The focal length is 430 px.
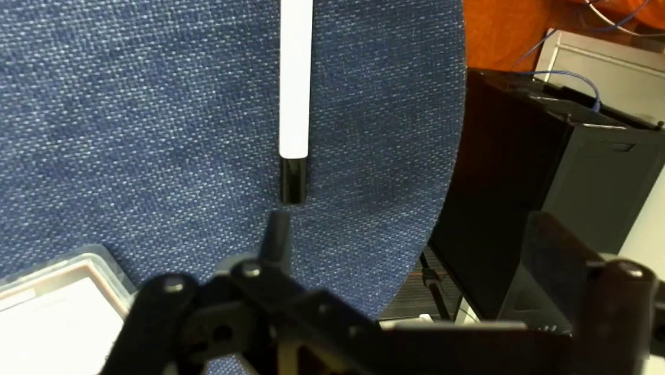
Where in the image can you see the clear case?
(32,331)

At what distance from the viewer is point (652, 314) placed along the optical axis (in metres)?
0.09

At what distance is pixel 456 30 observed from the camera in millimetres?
277

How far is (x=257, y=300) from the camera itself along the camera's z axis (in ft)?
0.34

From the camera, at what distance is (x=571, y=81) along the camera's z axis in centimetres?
97.3

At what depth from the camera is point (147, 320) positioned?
94 mm

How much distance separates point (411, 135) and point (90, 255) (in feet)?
0.74

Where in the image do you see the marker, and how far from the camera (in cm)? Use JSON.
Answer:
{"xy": [296, 65], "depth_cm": 25.0}

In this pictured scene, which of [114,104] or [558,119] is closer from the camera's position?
[114,104]

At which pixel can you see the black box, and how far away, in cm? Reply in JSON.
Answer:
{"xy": [599, 178], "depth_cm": 74.0}

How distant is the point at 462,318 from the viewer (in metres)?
1.36

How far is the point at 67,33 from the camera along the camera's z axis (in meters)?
0.23

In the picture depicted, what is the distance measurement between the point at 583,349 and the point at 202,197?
0.25m

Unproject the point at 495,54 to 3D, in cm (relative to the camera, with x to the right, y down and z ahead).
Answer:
(39.8, -32.6, 106.5)

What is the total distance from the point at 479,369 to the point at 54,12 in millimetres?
253

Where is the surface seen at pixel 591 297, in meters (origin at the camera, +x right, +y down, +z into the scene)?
(0.058, 0.025, 0.099)

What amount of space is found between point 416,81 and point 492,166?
0.64 m

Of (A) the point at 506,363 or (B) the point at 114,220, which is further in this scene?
(B) the point at 114,220

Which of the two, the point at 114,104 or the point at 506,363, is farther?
the point at 114,104

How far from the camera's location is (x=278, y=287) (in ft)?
0.35
